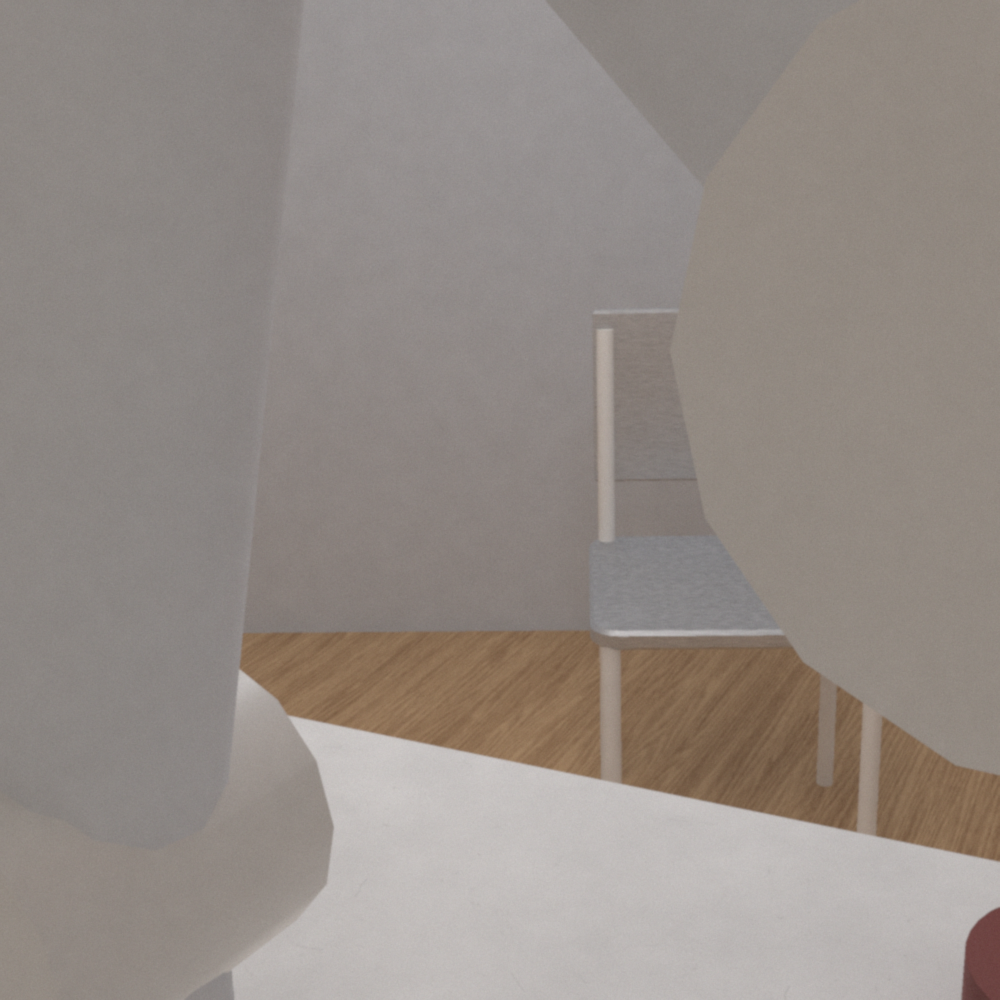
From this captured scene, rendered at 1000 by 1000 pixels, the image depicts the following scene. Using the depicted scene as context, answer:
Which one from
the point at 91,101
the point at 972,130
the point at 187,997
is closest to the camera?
the point at 972,130

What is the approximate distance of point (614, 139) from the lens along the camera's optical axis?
9.857 feet

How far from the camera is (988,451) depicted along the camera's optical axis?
0.607 feet

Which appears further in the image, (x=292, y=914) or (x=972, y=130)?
(x=292, y=914)

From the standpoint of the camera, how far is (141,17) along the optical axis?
33.5cm

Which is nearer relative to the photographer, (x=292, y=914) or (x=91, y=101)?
(x=91, y=101)

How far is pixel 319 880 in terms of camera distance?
0.51 meters

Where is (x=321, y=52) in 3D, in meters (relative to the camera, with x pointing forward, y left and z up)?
(2.982, 0.355, 0.890)

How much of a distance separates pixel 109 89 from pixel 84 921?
0.739 ft

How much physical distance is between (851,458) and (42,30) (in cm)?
22.8

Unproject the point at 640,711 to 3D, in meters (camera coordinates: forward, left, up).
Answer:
(2.940, -0.275, -0.415)

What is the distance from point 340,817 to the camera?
32.20 inches

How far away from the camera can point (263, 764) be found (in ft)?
1.58

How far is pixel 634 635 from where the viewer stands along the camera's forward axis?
215.0cm

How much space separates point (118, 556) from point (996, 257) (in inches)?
10.64

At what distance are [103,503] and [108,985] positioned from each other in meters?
0.14

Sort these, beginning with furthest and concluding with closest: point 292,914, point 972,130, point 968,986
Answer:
1. point 968,986
2. point 292,914
3. point 972,130

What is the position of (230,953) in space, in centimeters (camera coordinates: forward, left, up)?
(47.2, 8.5, -14.3)

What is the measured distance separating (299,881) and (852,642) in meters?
0.33

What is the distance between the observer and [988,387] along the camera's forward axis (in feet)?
0.60

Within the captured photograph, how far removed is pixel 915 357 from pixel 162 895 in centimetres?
32.3

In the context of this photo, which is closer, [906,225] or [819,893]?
[906,225]

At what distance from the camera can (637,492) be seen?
3230 mm
